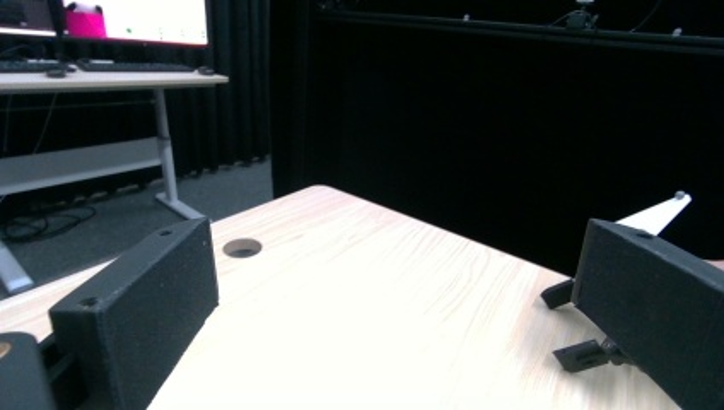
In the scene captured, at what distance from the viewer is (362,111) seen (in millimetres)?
1657

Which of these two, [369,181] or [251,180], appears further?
[251,180]

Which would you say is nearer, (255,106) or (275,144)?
(275,144)

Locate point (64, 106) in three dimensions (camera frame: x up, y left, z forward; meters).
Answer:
(0.459, 1.391, 1.714)

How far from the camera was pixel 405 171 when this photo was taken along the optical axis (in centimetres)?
158.4

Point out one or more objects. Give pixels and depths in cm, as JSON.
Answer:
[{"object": "monitor", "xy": [152, 21], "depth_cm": 172.0}]

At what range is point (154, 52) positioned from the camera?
1902mm

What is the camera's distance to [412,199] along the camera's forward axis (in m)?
1.598

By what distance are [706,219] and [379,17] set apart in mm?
1190

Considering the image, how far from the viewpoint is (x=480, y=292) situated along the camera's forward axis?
17.94 inches

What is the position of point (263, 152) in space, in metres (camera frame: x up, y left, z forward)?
(0.410, 0.770, 2.905)

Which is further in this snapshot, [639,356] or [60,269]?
[60,269]

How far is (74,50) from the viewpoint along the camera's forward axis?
164.8cm

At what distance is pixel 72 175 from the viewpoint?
171.7 centimetres

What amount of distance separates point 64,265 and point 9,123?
67.5 cm

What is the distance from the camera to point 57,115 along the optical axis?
5.631ft

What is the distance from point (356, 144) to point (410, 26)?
0.587 m

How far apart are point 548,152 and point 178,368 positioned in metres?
1.200
